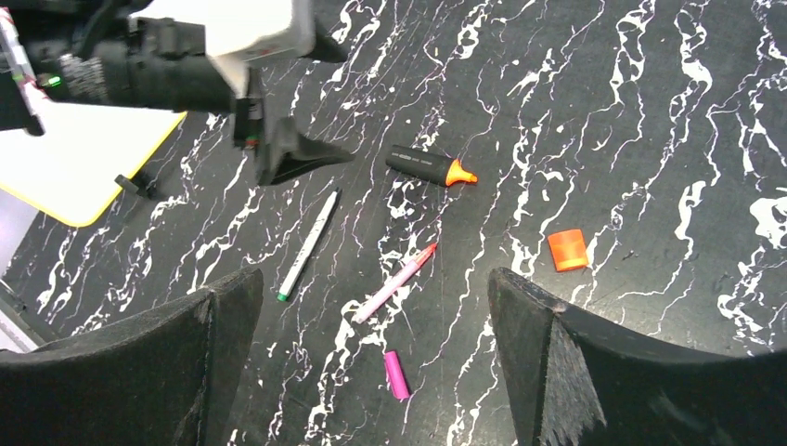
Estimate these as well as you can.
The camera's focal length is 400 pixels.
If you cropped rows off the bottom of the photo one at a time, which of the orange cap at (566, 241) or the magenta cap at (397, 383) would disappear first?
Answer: the magenta cap
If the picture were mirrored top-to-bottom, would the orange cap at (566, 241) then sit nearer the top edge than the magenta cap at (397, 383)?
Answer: no
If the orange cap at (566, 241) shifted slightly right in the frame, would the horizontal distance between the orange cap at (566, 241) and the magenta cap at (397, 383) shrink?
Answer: no
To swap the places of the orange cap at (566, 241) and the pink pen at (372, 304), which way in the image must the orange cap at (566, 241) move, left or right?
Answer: left
